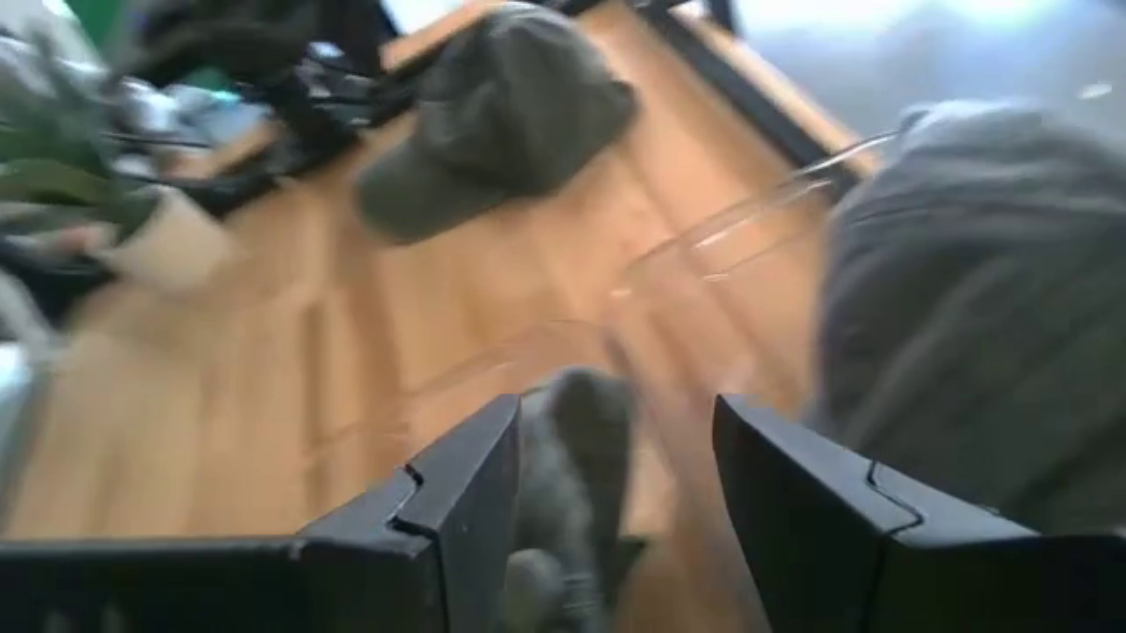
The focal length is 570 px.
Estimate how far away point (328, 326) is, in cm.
49.1
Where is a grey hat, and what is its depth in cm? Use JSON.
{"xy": [525, 106], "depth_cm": 44.5}
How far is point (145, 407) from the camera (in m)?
0.524
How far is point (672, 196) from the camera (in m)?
0.431
